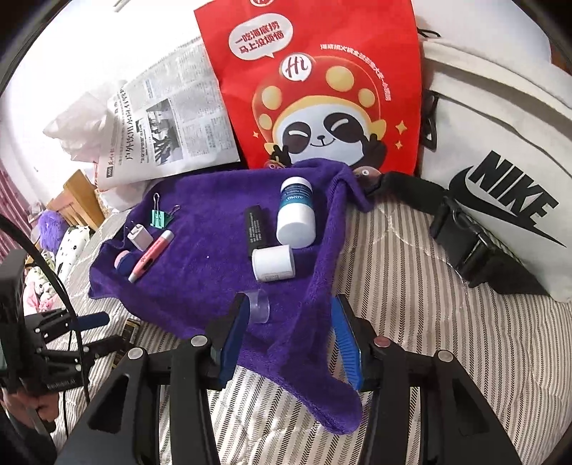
| the point at column 459, row 178 distance from viewpoint | 16.4 centimeters |
| depth at the point at column 277, row 174 | 25.5 centimeters |
| the point at column 457, row 162 z distance from camera | 16.0 centimeters |
| distance from camera to the point at column 200, row 134 | 26.2 centimeters |
| the point at column 178, row 162 range from camera | 29.5 centimeters |
